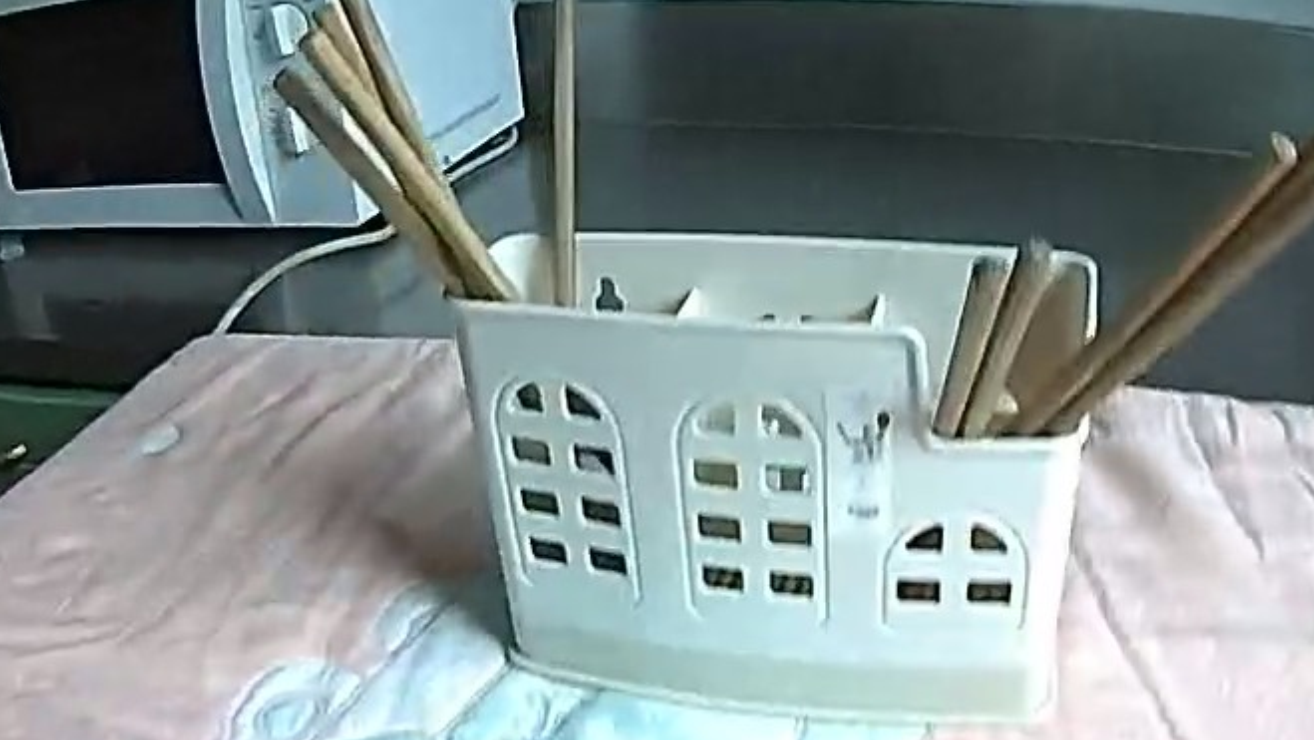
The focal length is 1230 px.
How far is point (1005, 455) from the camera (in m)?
0.351
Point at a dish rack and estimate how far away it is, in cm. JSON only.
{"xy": [724, 489], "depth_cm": 37.2}
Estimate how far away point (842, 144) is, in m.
1.049
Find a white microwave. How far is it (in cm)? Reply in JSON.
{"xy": [116, 74], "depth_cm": 86.4}
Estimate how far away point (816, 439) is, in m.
0.356
